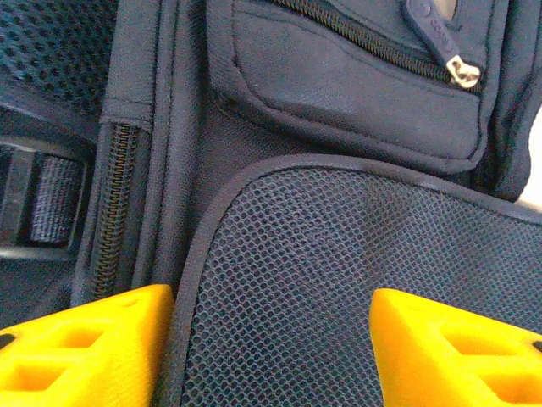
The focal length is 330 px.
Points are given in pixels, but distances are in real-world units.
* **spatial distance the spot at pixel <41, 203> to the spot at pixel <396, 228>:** 0.127 m.
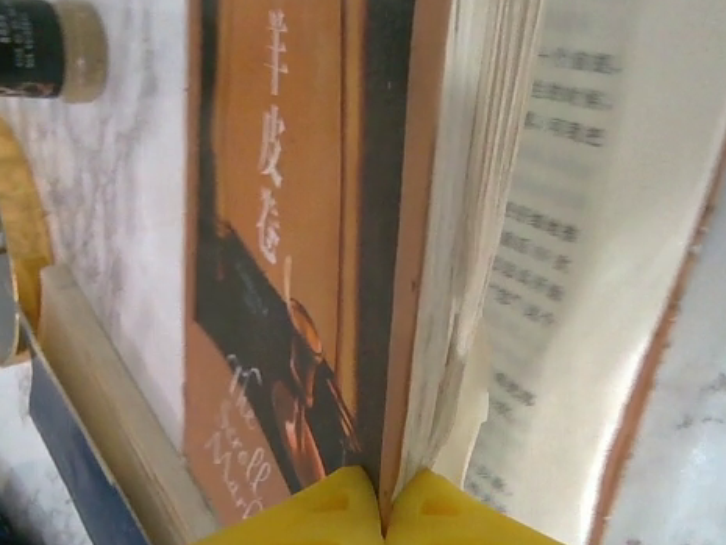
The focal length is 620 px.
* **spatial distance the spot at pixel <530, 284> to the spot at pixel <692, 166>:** 0.039 m.
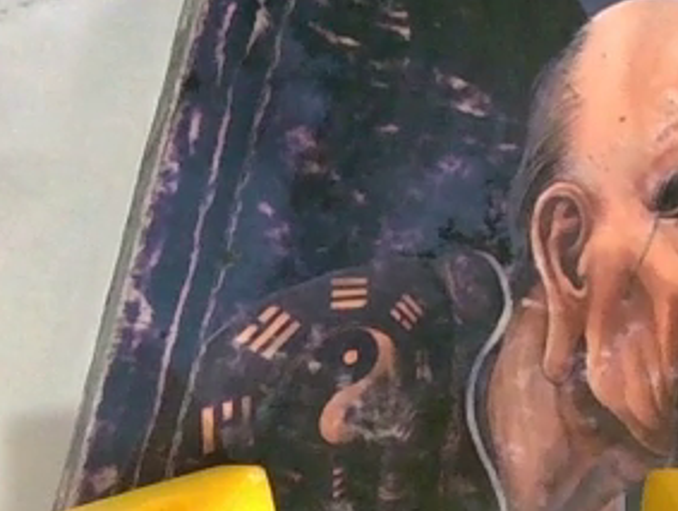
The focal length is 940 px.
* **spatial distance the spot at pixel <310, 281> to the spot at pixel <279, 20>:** 0.026 m.
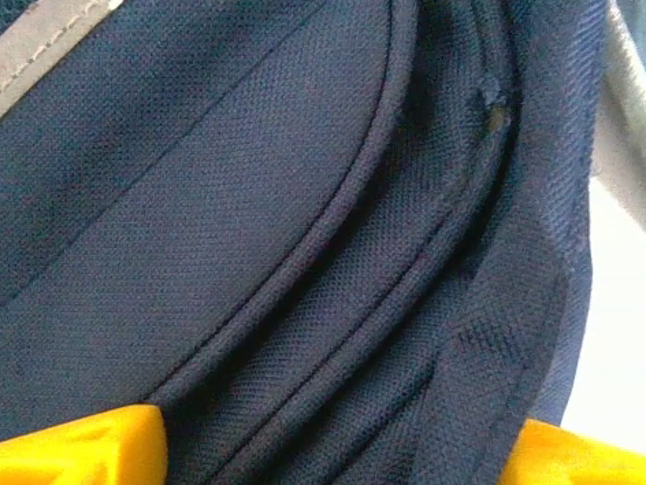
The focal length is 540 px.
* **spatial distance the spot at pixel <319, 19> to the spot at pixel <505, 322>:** 0.067 m.
